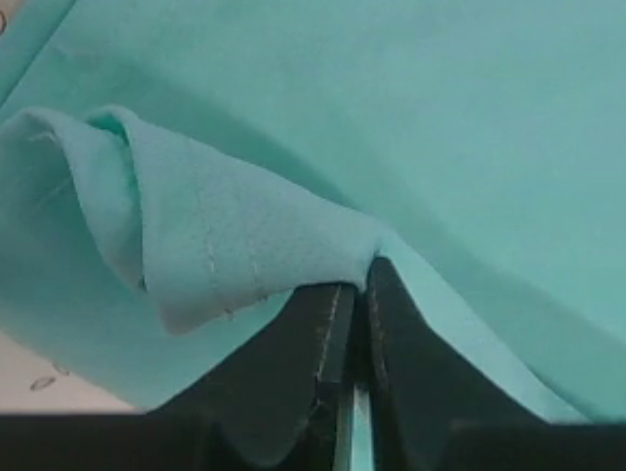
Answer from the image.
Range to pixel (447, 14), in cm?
about 18.5 cm
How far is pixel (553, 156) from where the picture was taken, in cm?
about 20.5 cm
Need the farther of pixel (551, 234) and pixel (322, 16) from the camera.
pixel (551, 234)
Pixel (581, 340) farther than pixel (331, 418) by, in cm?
about 14.5 cm
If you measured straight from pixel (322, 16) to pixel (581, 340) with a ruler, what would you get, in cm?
about 11.4 cm
